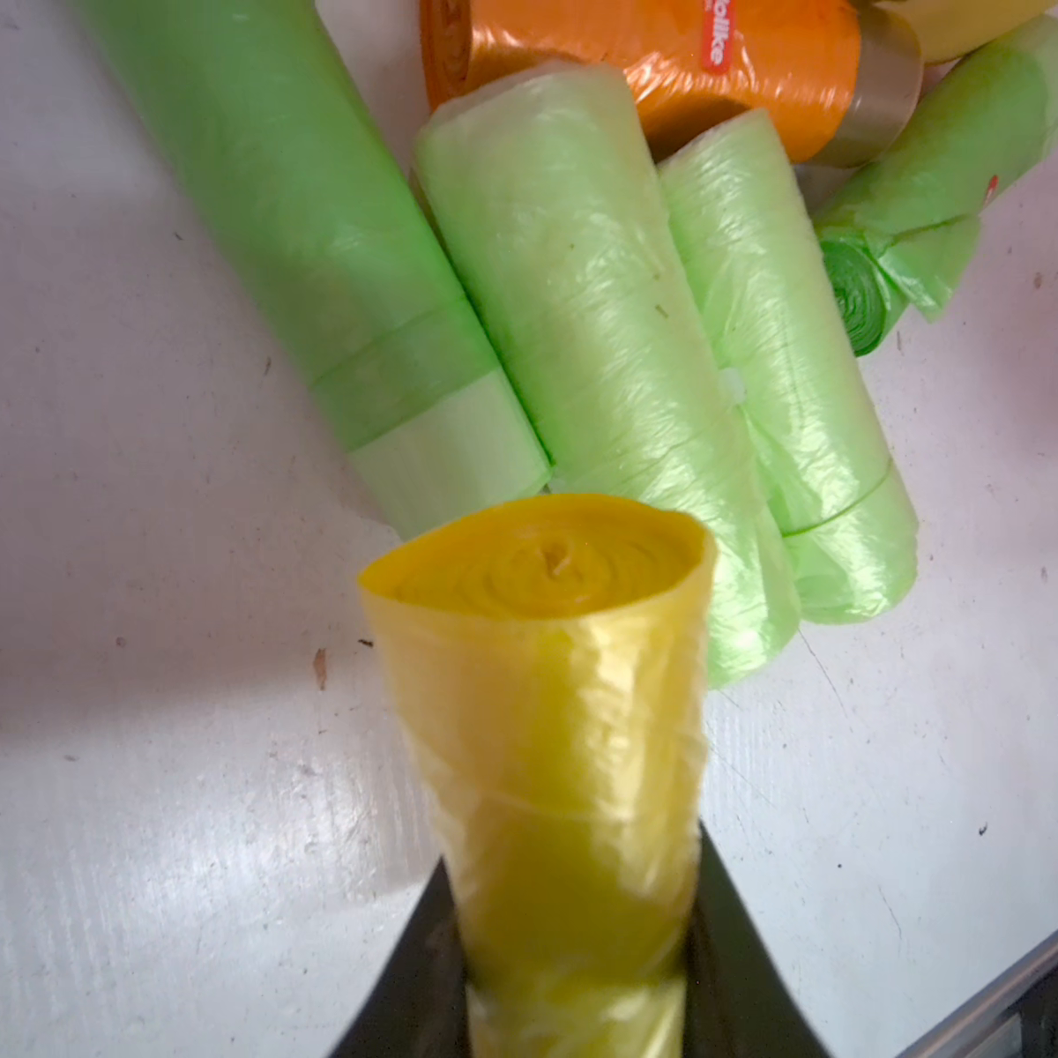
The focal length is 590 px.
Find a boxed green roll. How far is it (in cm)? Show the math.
Pixel: (239, 85)
Opposite edges: (244, 282), (407, 185)
Span in the image = sqrt((407 - 244)^2 + (282 - 185)^2) = 190 px
Real span: about 3.8 cm
Depth = focal length * real span / span in the image = 590 * 3.8 / 190 = 11.8 cm
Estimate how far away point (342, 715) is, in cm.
15.4
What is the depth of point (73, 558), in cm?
12.8
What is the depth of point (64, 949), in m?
0.13
